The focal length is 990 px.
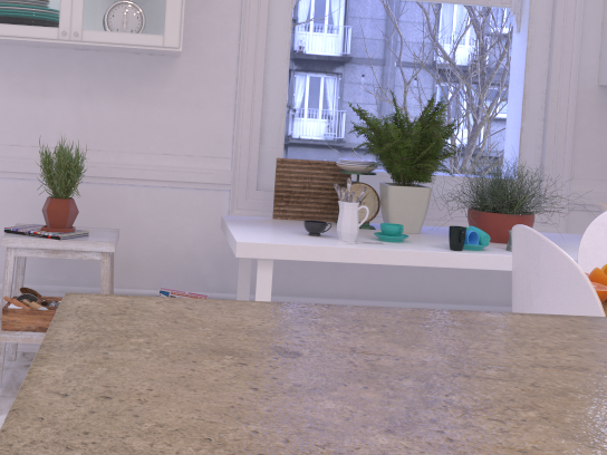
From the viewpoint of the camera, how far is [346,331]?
2.96 ft

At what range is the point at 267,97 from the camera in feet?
13.5

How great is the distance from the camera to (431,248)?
329cm

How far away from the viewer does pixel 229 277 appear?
4.15 metres

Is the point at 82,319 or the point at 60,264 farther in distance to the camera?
the point at 60,264

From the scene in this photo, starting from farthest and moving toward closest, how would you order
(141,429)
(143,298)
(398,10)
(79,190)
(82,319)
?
(398,10), (79,190), (143,298), (82,319), (141,429)

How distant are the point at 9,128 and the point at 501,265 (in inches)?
79.7

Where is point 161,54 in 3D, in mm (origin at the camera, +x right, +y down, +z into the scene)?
(-573, -698, 3924)

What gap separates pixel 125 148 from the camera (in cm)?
402

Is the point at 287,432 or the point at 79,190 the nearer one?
the point at 287,432

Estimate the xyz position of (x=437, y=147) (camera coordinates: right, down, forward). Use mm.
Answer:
(486, -290, 3604)

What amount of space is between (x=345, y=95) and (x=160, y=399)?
6948 millimetres

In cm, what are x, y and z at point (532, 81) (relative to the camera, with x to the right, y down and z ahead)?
(99, -63, 428)

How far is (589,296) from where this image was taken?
1.80 metres

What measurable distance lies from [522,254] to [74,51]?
8.22 feet

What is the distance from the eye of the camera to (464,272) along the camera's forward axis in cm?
430

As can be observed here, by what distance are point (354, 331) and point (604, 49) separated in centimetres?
365

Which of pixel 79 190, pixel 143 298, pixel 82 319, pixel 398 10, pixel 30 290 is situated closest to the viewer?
pixel 82 319

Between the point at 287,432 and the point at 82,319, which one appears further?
the point at 82,319

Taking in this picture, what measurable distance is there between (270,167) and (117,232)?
75 cm

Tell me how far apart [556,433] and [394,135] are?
9.58 feet

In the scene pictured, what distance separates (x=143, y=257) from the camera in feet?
13.4

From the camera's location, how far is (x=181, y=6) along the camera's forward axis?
11.8ft
